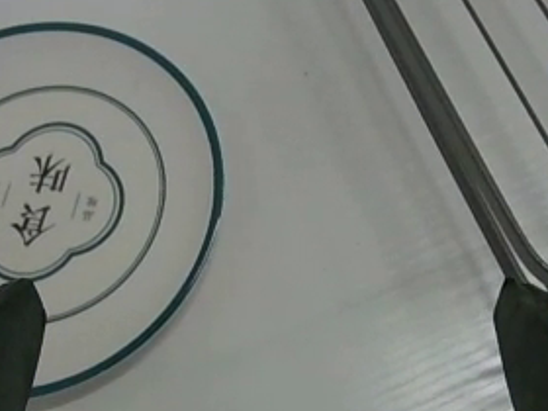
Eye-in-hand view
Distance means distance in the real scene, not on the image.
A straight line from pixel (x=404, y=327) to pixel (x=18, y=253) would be 174 mm long.
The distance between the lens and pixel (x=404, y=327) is 320 mm.
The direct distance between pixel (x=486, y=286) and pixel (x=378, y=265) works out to 46 mm.
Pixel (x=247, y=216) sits 346 mm from the camera.
